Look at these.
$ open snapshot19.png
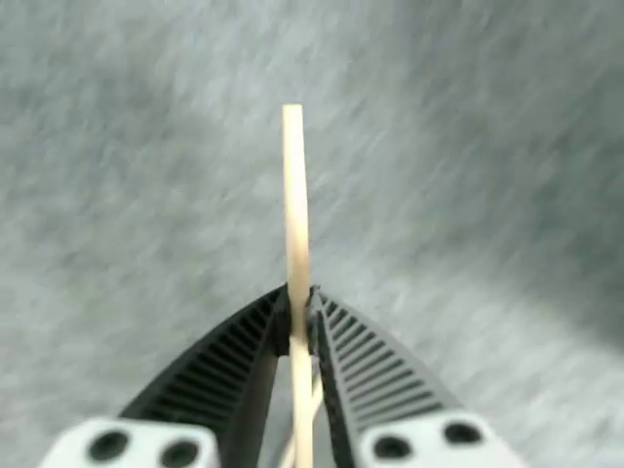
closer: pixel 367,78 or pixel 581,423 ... pixel 367,78
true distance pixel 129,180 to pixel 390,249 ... 4.7 in
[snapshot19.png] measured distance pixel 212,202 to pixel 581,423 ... 7.9 in
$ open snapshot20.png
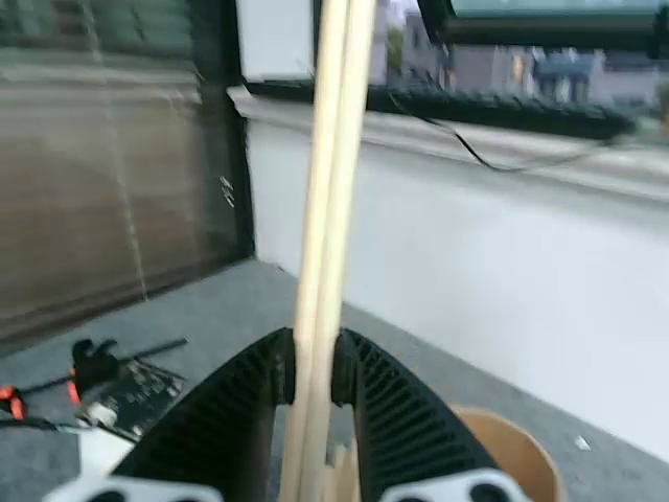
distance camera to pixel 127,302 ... 26.5 in
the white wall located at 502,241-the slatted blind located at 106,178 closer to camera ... the white wall
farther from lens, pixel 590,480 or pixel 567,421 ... pixel 567,421
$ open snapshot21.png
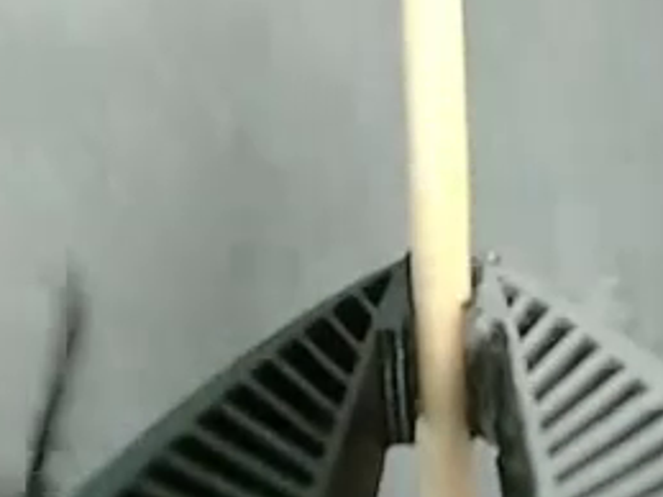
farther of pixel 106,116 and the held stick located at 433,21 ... pixel 106,116
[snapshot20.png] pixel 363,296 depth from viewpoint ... 25.6 in
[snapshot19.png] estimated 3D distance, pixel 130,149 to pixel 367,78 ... 4.1 in
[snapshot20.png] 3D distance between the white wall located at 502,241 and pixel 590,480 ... 8.9 in
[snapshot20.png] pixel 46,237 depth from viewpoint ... 23.5 in
